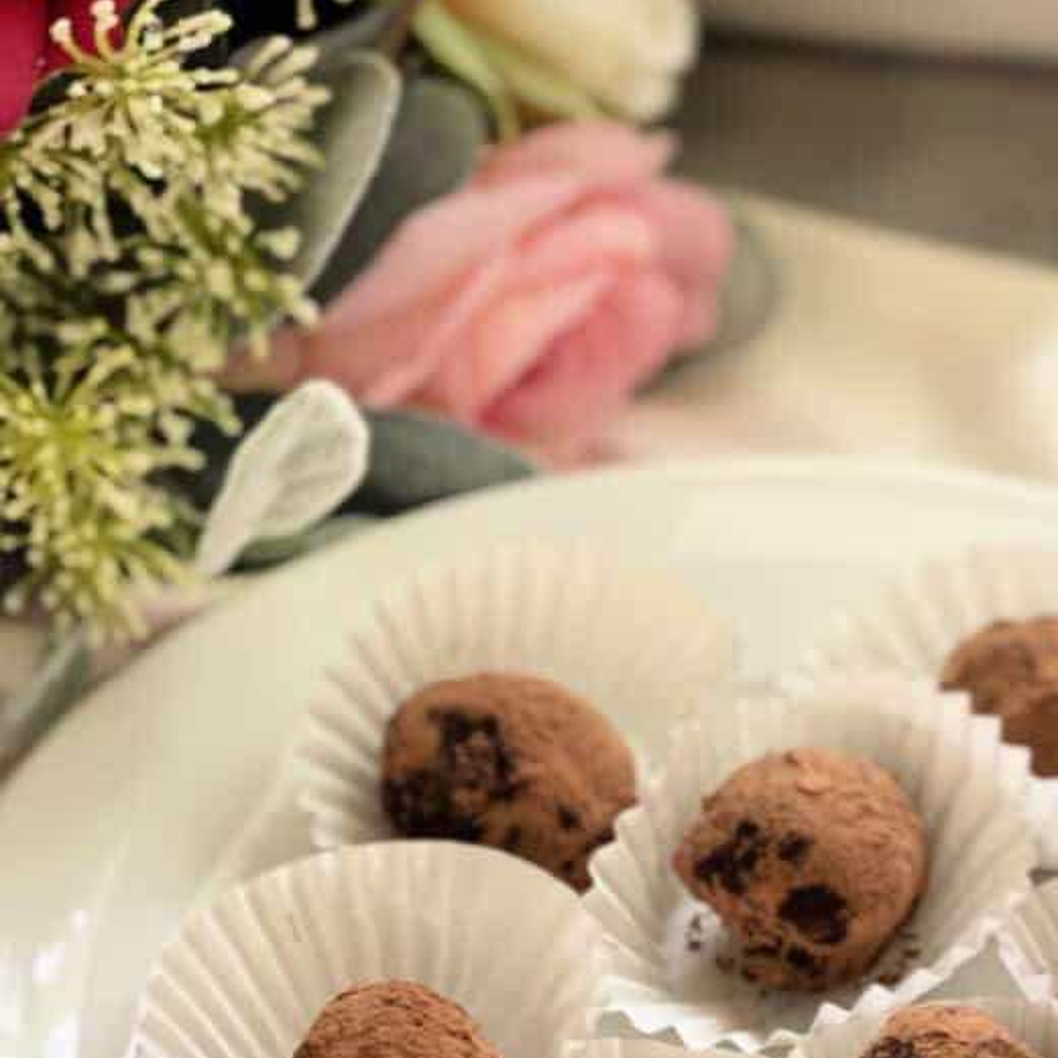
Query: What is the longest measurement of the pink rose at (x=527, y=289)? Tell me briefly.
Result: I'd guess 6.7 centimeters.
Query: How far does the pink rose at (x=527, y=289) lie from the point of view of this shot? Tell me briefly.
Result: That's 52.0 centimeters.
